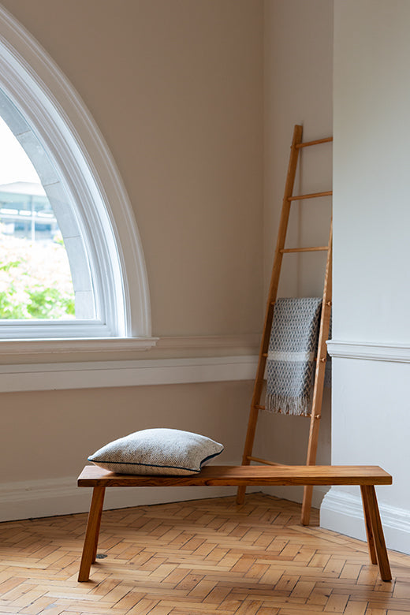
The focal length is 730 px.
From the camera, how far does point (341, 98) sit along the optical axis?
3766 mm

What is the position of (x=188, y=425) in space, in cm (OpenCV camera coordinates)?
(-10, 72, 450)

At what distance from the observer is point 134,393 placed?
4.31 m

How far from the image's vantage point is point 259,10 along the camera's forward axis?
4754 millimetres

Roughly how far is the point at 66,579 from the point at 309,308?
6.46ft

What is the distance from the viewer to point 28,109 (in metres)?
4.12

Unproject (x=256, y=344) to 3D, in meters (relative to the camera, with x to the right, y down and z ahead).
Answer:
(0.33, 0.24, 4.76)

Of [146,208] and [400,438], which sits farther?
[146,208]

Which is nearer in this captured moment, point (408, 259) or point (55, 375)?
point (408, 259)

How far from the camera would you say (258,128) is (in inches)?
188

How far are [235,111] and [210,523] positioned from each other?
8.28ft

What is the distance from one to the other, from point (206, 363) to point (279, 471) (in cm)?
153

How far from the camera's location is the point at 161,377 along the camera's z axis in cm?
436

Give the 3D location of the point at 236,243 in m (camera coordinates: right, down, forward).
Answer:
(0.20, -0.41, 4.69)

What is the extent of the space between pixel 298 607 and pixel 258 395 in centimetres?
183

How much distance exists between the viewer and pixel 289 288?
4.58 metres

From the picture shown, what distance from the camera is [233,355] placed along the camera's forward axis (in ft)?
15.3

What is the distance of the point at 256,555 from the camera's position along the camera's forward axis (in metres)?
3.35

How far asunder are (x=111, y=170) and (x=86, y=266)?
59cm

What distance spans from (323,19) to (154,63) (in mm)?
1031
